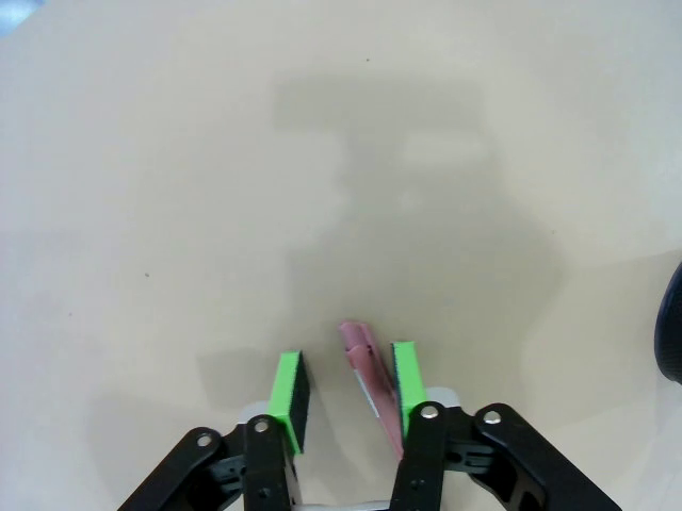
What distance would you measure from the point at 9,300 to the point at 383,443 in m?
0.22

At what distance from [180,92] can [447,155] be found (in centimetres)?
11.1

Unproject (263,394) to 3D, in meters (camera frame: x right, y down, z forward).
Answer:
(-0.036, 0.059, 0.166)

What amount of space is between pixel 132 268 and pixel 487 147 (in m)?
0.16

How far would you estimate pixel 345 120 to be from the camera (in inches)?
5.49

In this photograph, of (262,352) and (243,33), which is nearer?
(243,33)

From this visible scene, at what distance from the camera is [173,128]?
0.14m

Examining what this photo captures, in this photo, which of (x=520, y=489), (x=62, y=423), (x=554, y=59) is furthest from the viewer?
(x=62, y=423)

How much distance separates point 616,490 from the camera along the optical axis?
0.17 metres

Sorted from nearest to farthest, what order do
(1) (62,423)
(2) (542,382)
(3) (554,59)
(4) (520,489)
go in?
(4) (520,489), (3) (554,59), (2) (542,382), (1) (62,423)

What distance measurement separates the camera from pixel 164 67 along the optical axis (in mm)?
137

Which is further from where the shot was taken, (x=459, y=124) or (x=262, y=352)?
(x=262, y=352)

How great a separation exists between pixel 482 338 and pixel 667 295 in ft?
0.34

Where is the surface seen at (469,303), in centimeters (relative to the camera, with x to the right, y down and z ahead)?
(5.2, 1.7, 15.2)

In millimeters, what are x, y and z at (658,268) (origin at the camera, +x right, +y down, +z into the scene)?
(154, 3, 144)

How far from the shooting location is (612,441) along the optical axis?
166 millimetres

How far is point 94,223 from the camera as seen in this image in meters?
0.15

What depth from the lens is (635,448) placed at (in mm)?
167

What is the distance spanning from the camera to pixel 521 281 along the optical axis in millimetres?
149

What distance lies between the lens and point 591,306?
15.0 cm

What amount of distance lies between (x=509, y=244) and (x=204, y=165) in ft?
0.42

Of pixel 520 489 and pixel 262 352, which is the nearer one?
pixel 520 489
